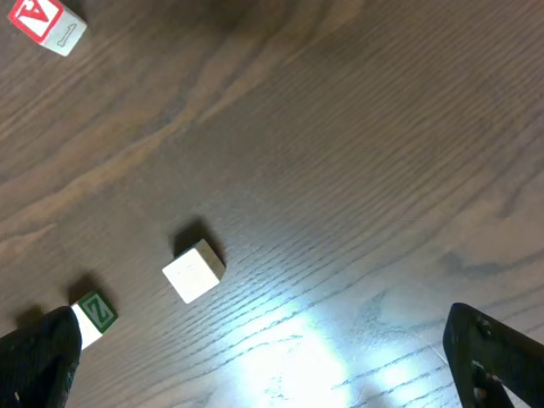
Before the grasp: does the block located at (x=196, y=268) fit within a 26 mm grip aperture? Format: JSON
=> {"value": false}
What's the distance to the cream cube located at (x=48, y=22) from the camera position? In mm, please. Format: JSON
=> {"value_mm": 243}
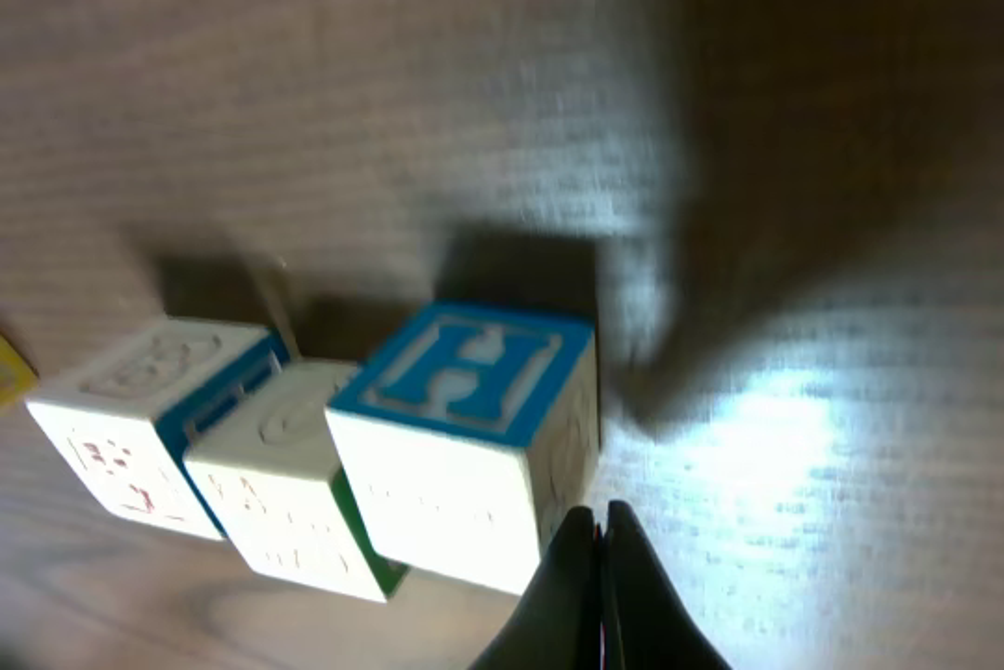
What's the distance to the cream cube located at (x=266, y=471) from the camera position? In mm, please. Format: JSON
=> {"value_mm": 92}
